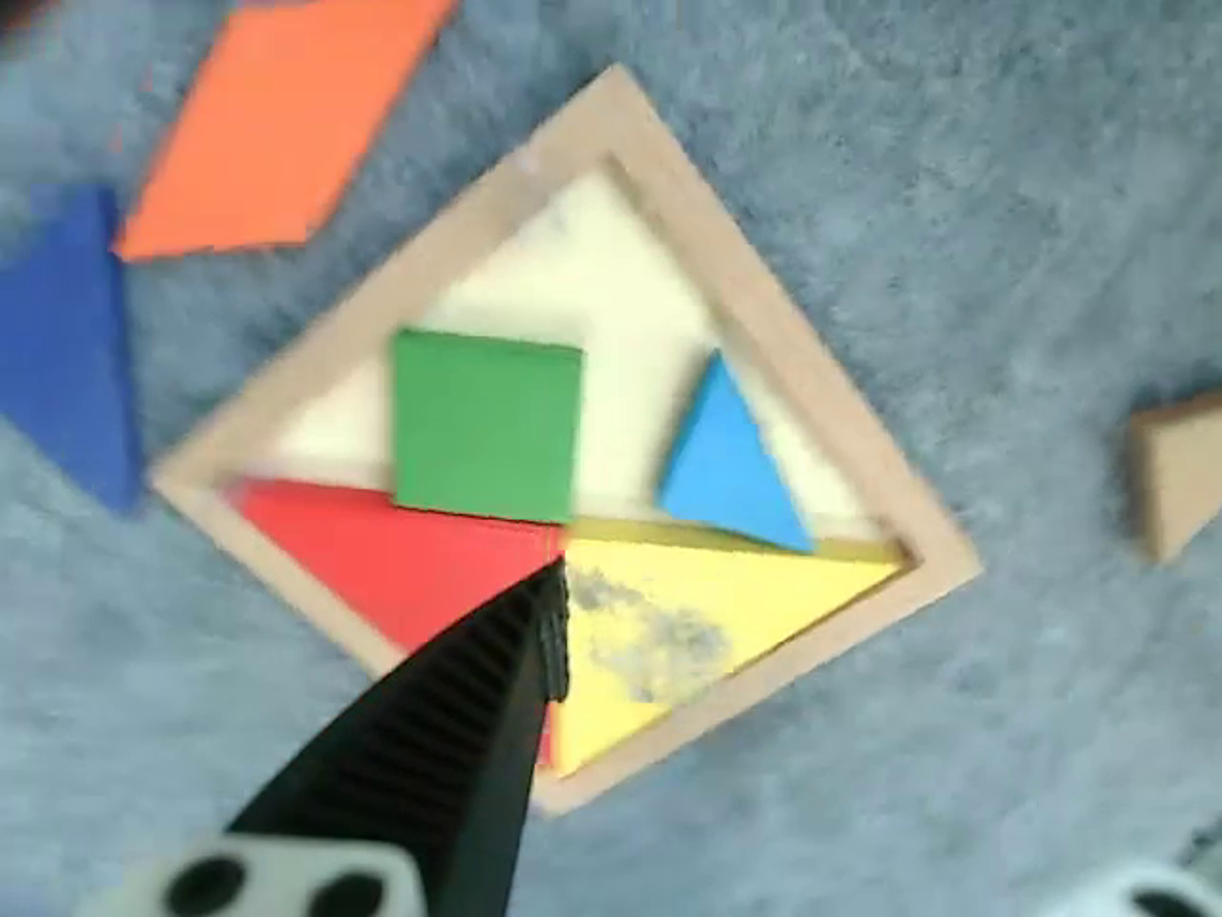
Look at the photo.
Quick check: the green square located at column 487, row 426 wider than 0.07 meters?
no
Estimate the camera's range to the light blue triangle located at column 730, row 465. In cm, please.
approx. 16.7 centimeters
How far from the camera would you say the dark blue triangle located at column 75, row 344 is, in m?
approx. 0.160 meters
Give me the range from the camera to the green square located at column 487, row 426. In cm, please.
approx. 16.5 centimeters
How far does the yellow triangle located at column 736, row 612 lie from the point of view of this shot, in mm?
approx. 183 millimeters
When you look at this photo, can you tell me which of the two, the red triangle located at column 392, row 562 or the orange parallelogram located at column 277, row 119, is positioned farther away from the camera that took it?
the red triangle
